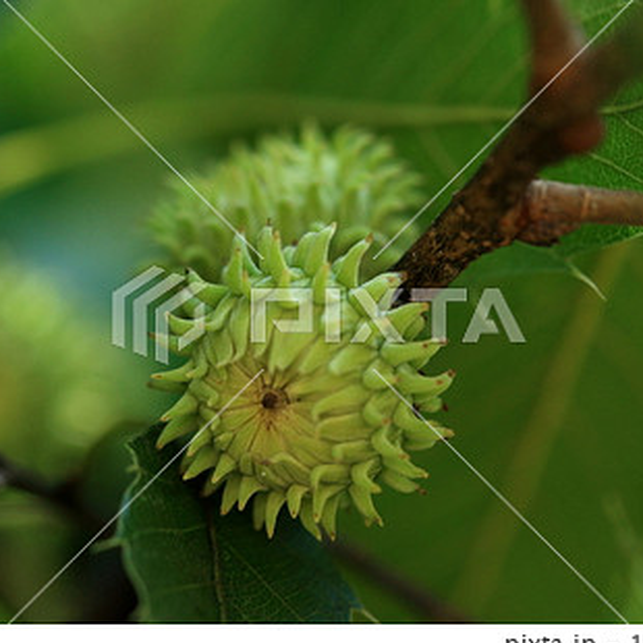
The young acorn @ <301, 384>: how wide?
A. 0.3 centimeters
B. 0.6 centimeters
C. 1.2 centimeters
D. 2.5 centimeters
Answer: D
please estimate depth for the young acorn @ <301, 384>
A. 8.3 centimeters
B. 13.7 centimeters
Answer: B
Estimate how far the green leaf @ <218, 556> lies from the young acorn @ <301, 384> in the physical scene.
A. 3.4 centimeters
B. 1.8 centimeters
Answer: B
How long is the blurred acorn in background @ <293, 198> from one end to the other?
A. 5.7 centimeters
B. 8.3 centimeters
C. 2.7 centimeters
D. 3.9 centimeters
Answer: C
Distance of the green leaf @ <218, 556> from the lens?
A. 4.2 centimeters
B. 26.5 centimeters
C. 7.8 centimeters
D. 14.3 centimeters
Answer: D
